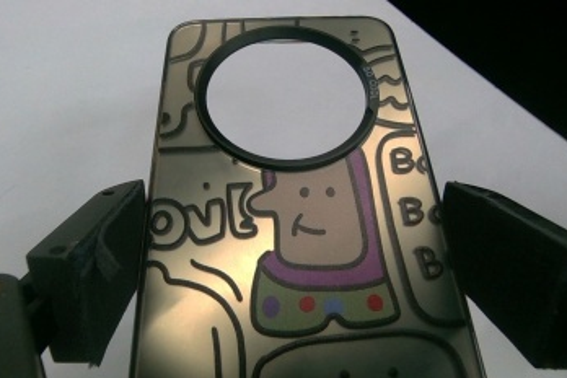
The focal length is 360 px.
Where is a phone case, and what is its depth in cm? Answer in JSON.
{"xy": [300, 297], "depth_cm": 7.9}
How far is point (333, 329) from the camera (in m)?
0.07
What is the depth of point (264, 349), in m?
0.07
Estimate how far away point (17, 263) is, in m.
0.14
